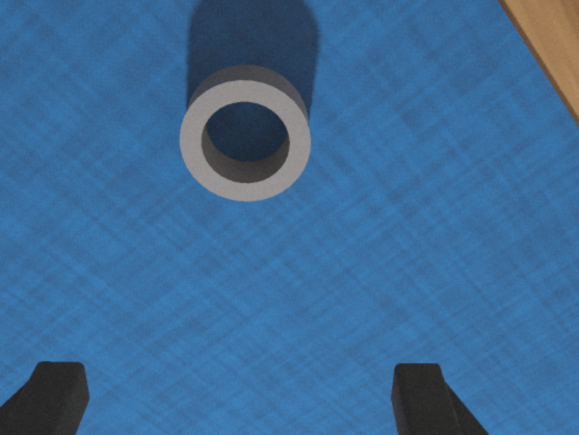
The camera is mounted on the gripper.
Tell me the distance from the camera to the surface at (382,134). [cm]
The camera is 23.9 centimetres from the surface at (382,134).
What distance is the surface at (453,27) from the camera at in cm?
I'd estimate 21.9 centimetres.
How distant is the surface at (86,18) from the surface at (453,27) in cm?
13.1 centimetres
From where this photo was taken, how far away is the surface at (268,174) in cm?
Roughly 22.9 centimetres.
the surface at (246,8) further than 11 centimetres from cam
Yep
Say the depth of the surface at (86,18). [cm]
Estimated at 21.4 centimetres.
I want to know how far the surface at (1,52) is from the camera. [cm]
Approximately 22.0 centimetres.
